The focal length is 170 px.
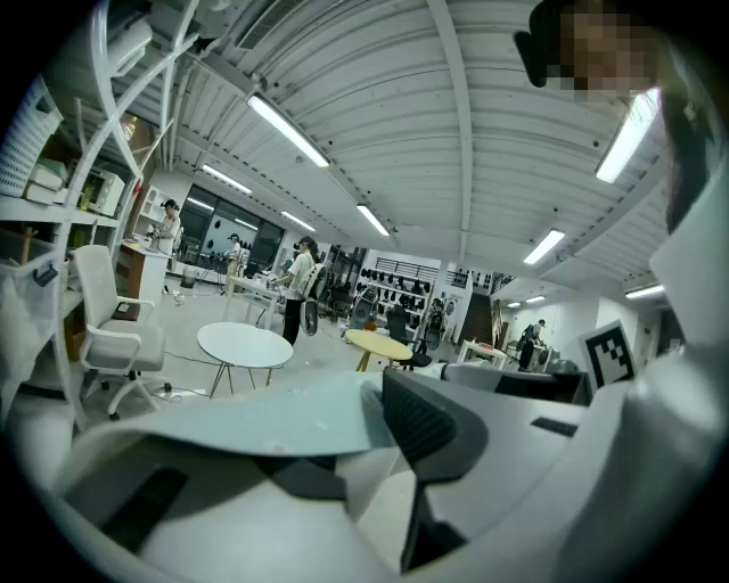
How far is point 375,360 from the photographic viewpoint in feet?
9.74

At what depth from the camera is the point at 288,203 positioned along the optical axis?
3.85 meters

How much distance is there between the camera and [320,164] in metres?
1.90

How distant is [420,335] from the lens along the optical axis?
3.99 meters

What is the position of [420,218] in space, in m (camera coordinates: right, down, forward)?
(1.161, -1.469, 3.251)

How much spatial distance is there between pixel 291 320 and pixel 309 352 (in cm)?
72.7

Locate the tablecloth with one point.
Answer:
(263,416)

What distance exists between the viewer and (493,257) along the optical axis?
3662 mm

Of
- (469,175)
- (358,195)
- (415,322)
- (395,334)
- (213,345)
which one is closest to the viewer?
(213,345)

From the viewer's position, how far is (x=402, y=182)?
239.4 cm

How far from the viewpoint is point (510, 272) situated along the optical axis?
3520 millimetres

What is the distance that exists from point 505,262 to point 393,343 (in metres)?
4.04

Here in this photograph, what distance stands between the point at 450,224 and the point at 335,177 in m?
2.33

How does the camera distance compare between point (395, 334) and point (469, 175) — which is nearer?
point (469, 175)

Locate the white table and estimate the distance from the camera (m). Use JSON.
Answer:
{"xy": [244, 343], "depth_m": 0.746}

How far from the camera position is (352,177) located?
2594 mm

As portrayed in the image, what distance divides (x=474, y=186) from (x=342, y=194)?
7.966 feet

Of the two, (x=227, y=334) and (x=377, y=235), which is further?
(x=377, y=235)

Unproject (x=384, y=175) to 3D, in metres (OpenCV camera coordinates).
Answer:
(0.317, -1.764, 2.353)
